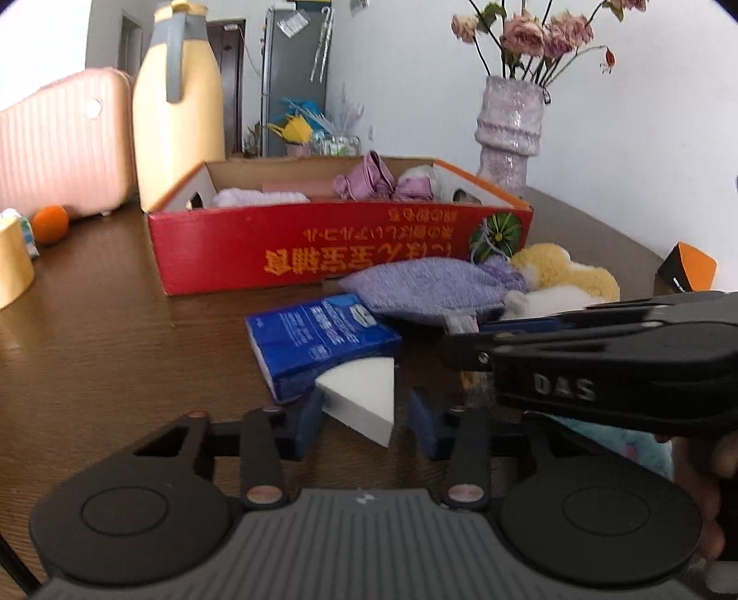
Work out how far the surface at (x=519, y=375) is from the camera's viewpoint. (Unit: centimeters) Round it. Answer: About 10 cm from the camera.
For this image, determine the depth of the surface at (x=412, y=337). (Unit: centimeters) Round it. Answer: 23 cm.
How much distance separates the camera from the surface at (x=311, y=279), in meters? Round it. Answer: 0.27 m.
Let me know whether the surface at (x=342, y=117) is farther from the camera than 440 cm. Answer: nope
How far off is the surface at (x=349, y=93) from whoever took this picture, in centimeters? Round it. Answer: Maybe 206 cm.
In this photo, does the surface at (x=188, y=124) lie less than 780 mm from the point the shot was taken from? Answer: yep
